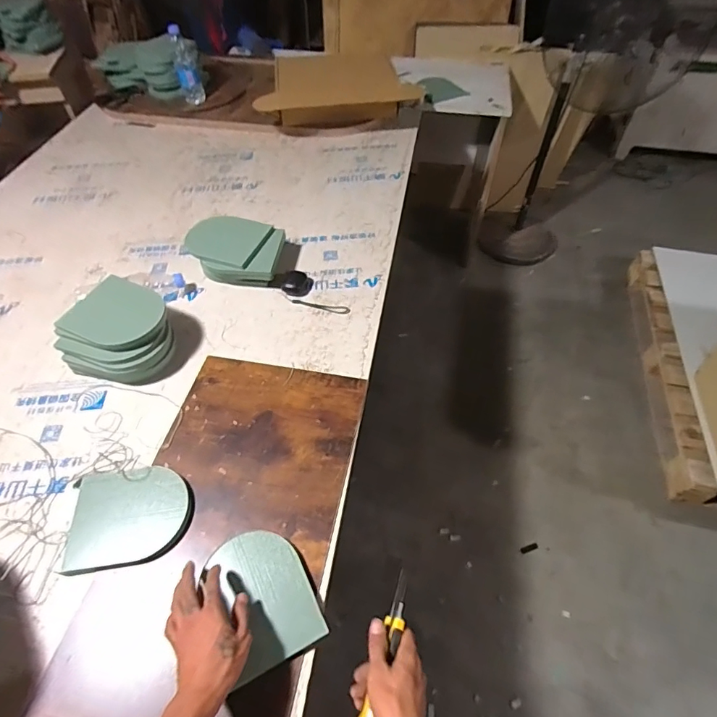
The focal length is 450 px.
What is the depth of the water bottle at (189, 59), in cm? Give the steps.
Edges: (177, 24), (196, 105)
Physical size ≈ 26.9 cm
Size in pixels = sqrt((196 - 177)^2 + (105 - 24)^2) = 83 px
Distance = focal length * physical size / size in pixels = 450 * 26.9 / 83 = 145.8 cm
